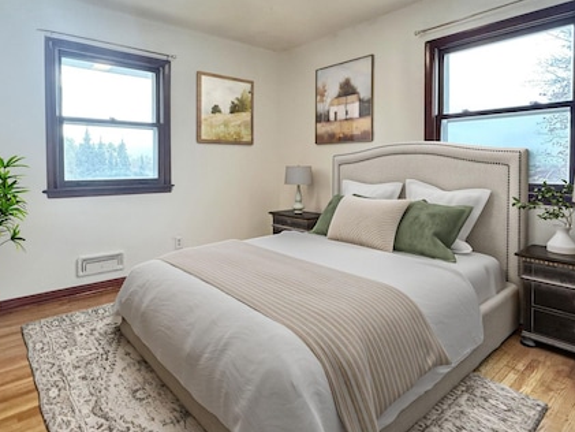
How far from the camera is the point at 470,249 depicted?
269 cm

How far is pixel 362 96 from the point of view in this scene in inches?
144

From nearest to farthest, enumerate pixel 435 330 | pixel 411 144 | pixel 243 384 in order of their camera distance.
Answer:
pixel 243 384 → pixel 435 330 → pixel 411 144

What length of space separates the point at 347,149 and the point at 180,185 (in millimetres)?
1845

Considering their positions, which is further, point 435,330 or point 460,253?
point 460,253

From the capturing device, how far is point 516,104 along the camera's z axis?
2.78 meters

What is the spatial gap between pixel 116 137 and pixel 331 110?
7.50ft

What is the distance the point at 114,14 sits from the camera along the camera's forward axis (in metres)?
3.05

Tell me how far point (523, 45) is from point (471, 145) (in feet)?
2.68

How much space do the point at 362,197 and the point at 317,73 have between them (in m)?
1.80

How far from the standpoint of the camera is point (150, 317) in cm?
193

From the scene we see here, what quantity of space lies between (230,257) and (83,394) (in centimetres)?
103

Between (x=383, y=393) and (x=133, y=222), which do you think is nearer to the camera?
(x=383, y=393)

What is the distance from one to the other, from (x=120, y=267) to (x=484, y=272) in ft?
9.88

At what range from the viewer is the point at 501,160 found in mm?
2729

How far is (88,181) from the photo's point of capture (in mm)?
3178

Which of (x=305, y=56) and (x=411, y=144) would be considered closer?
(x=411, y=144)

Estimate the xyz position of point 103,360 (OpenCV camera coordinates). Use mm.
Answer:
(-1111, 844, 2196)

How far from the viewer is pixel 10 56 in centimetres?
260

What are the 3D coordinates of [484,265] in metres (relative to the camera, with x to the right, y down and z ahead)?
(1.25, 0.30, 2.47)

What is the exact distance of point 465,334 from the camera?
2.02 m

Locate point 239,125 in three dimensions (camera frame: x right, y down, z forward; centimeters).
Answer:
(-58, -111, 416)

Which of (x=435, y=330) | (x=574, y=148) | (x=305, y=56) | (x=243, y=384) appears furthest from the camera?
(x=305, y=56)
